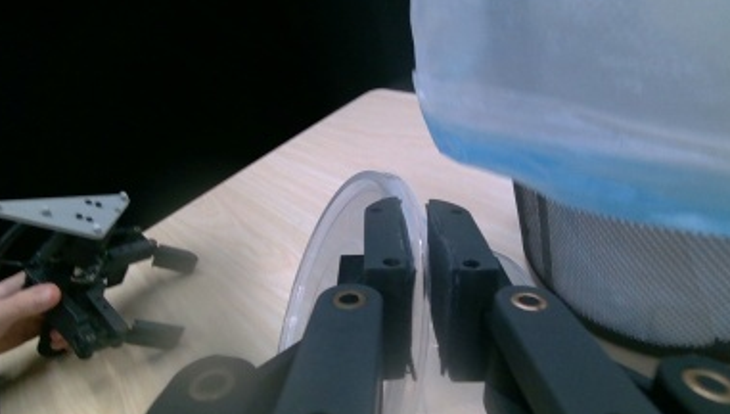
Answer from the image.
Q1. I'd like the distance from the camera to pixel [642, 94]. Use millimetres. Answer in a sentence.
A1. The camera is separated from pixel [642, 94] by 142 millimetres.

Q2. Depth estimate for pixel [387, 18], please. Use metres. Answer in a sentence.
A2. From the lens, pixel [387, 18] is about 1.466 metres away.

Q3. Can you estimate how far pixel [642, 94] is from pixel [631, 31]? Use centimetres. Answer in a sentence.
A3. In the real scene, pixel [631, 31] and pixel [642, 94] are separated by 2.2 centimetres, point to point.

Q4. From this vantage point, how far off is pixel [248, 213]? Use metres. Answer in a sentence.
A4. The range from the camera to pixel [248, 213] is 0.523 metres.

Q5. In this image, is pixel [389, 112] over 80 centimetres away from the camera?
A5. no

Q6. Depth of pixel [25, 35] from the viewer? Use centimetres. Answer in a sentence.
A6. The z-distance from the camera to pixel [25, 35] is 96.1 centimetres.

